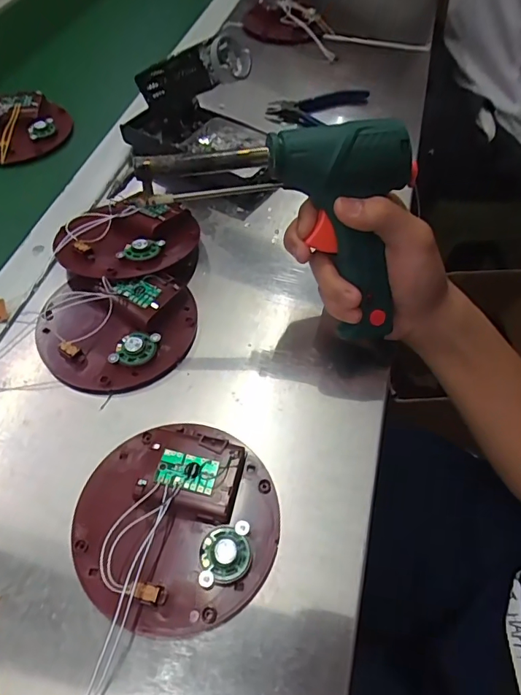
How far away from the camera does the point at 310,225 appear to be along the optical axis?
323mm

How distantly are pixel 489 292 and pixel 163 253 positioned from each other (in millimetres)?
817

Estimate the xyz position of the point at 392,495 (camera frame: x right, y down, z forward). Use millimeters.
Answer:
(140, 156, 502)

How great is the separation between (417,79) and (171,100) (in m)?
0.429

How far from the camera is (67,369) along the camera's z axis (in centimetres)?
35.5

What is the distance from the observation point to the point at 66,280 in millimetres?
417

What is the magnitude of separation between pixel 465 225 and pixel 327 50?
0.452 m

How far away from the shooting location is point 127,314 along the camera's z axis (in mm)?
372

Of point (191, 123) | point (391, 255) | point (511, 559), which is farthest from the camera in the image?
point (191, 123)

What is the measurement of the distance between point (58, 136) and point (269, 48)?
0.354 metres

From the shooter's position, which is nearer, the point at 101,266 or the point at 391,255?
the point at 391,255

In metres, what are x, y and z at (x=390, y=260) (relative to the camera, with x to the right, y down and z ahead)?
(0.087, -0.059, 0.321)

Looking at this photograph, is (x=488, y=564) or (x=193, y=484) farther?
(x=488, y=564)

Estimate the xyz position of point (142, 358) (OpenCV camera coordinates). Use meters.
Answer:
(-0.087, 0.008, 0.350)

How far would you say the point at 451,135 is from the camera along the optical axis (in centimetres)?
75.4

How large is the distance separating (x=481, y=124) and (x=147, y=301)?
670mm

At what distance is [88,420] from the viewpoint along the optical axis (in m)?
0.335

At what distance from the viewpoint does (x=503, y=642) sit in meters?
0.355

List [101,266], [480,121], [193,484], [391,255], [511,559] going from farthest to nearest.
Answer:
[480,121] → [511,559] → [101,266] → [391,255] → [193,484]

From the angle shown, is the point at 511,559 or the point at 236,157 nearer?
the point at 236,157

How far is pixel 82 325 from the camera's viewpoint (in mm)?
378

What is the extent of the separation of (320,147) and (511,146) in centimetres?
65.7

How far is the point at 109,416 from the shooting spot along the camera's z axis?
339 millimetres
